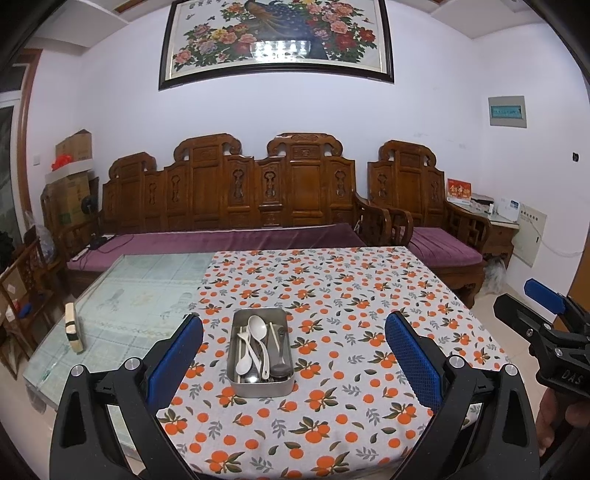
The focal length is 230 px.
### Guess how far pixel [425, 223] is from the lens. Report lengths in cm. Write numbers in words.
One hundred fifty-seven centimetres

### What is the depth value of pixel [443, 120]? Report lengths in cm. Write numbers in words.
One hundred thirty-seven centimetres

### Given 100 centimetres, is pixel [217, 336] nearer the camera than that?
Yes

